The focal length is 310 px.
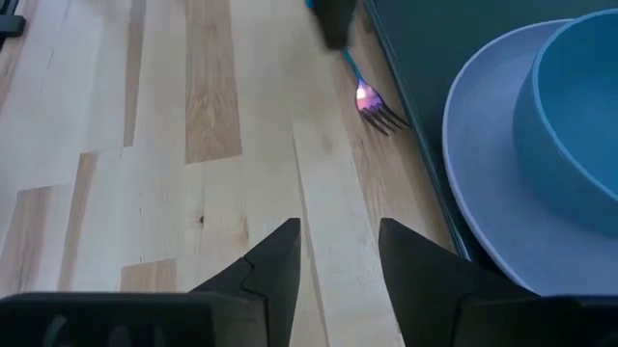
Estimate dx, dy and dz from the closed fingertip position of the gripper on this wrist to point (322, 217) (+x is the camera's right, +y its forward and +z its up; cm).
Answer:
(-0.5, 11.5, -1.0)

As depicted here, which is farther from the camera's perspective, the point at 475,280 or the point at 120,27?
the point at 120,27

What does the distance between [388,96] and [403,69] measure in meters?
0.03

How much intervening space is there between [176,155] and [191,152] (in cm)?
1.3

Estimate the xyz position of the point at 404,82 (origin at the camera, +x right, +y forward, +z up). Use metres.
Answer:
(0.077, 0.264, 0.082)

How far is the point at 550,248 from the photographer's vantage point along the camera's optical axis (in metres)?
0.20

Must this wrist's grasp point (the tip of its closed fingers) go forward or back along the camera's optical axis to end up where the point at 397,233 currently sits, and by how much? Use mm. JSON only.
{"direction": "back", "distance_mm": 20}

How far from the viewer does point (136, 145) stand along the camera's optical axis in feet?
0.85

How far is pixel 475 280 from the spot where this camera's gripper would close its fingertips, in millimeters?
52

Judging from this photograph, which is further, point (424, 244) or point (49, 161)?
point (49, 161)

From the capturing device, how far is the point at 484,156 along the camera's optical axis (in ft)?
0.73

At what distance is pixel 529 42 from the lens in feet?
0.81

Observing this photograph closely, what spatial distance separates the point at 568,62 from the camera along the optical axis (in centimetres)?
20.0

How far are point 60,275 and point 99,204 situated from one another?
0.175ft

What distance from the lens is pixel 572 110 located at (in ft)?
0.73

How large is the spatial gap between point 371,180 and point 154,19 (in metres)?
0.30

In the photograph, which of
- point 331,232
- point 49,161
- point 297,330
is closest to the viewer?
point 297,330

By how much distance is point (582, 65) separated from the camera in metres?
0.21

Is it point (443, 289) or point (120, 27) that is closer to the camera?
point (443, 289)

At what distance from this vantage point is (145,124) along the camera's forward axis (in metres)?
0.27

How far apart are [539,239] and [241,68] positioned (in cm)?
28.0

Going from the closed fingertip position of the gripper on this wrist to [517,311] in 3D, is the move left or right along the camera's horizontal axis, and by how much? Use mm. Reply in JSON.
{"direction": "right", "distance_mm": 19}

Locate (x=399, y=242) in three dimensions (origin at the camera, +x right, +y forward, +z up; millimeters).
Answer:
(23, 84, -18)

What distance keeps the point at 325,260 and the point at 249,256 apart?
0.471 feet

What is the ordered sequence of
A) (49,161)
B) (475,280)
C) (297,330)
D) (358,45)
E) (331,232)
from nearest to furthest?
(475,280), (297,330), (331,232), (49,161), (358,45)

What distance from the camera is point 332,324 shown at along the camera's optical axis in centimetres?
19.1

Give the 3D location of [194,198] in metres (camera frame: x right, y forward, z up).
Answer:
(-0.092, 0.235, -0.016)
